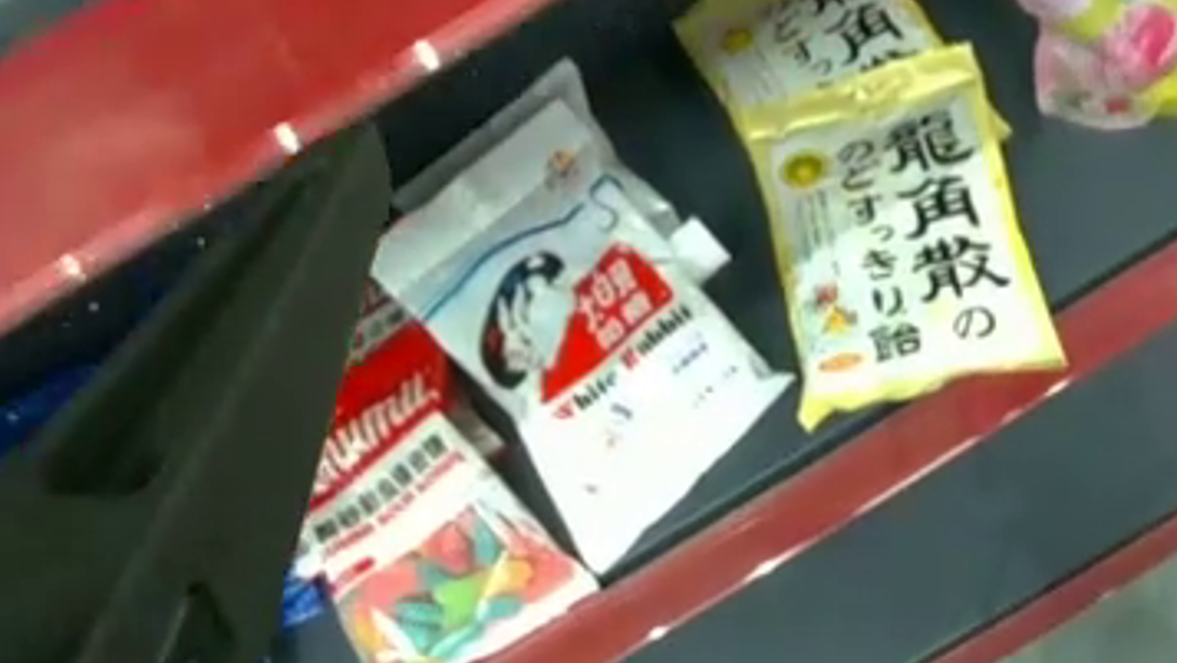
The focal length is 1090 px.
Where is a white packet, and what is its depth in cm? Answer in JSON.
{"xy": [529, 265], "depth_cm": 58.0}
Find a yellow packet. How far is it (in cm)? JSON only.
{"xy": [905, 258], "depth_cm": 55.1}
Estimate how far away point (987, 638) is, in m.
0.860
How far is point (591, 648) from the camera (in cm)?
55.6
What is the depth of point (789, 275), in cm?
57.0
